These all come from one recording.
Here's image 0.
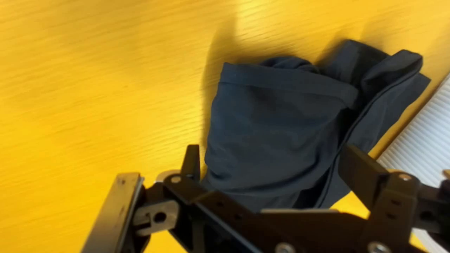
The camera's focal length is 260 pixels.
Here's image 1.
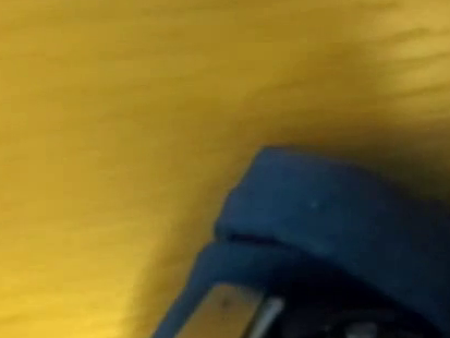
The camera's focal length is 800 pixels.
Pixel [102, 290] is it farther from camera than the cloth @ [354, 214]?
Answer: yes
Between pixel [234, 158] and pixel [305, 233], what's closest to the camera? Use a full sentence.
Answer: Of pixel [234, 158] and pixel [305, 233], the lower depth value goes to pixel [305, 233].
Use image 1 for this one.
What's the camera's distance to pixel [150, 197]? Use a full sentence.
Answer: As far as I can tell, pixel [150, 197] is 16.1cm from the camera.
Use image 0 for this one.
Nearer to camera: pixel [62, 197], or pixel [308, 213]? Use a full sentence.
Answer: Looking at pixel [62, 197] and pixel [308, 213], what sits nearer the lens is pixel [308, 213].
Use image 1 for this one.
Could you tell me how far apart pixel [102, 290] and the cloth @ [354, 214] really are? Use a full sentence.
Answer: The estimated distance from the cloth @ [354, 214] to pixel [102, 290] is 5.7cm.
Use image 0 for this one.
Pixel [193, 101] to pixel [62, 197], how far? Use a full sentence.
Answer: The straight-line distance between pixel [193, 101] and pixel [62, 197] is 20.6cm.
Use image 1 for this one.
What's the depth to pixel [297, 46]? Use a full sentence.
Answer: The camera sees pixel [297, 46] at a depth of 15.1cm.
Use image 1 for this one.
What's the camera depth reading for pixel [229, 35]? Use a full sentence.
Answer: Pixel [229, 35] sits 15.1cm from the camera.
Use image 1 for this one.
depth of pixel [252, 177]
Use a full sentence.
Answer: The estimated depth of pixel [252, 177] from the camera is 14.8cm.
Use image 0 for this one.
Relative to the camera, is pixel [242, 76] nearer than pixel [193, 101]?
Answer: yes
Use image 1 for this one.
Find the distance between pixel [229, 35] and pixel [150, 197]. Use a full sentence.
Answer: The estimated distance from pixel [150, 197] to pixel [229, 35] is 3.5cm.
